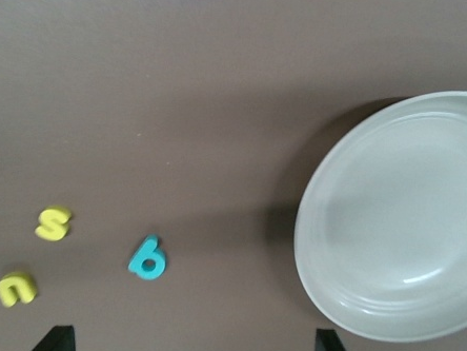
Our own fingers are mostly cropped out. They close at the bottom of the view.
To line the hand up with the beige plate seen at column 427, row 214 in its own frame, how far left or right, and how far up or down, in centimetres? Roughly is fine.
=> Shift 17 centimetres to the right and 2 centimetres up.
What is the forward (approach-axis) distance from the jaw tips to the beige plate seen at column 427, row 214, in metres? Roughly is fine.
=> Approximately 0.15 metres.
